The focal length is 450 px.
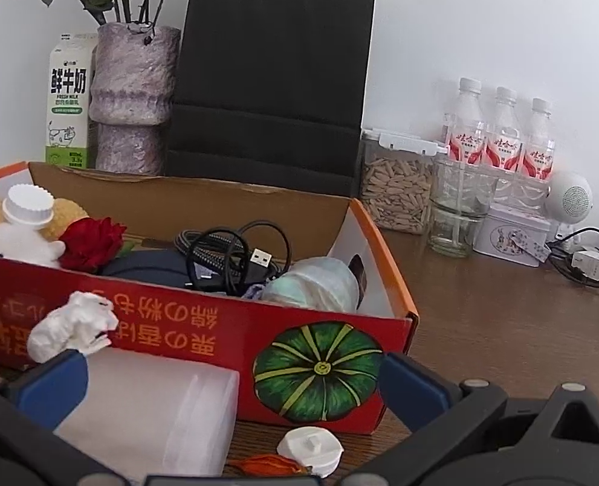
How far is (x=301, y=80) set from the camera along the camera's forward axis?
21.70 inches

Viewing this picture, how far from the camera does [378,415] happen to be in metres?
0.21

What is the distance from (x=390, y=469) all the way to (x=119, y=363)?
139 millimetres

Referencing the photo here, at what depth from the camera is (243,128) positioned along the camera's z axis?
576 millimetres

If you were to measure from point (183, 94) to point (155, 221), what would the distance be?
241mm

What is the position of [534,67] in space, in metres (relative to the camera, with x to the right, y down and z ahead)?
(0.380, -0.272, 0.603)

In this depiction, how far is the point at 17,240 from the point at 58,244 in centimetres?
3.0

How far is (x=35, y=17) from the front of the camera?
2.140 ft

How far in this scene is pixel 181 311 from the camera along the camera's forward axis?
0.19 meters

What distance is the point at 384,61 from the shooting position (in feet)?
2.07

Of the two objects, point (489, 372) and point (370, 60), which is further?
point (370, 60)

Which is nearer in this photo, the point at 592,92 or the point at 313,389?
the point at 313,389

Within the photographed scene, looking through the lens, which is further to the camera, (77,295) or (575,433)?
(77,295)

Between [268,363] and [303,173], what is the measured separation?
410 millimetres

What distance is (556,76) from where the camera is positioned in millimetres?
602

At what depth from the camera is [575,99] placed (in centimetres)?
60.8

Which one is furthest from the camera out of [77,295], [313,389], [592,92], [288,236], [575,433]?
[592,92]

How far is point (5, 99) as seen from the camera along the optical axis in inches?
27.73

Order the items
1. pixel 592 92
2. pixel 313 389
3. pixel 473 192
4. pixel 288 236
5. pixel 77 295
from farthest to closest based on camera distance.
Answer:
pixel 592 92 > pixel 473 192 > pixel 288 236 > pixel 313 389 > pixel 77 295

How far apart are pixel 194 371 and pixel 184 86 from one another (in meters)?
0.48

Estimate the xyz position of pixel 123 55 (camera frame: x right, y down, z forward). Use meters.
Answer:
(-0.236, -0.262, 0.547)

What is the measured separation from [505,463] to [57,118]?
0.72 m

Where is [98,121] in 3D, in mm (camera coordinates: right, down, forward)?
(-285, -177, 585)
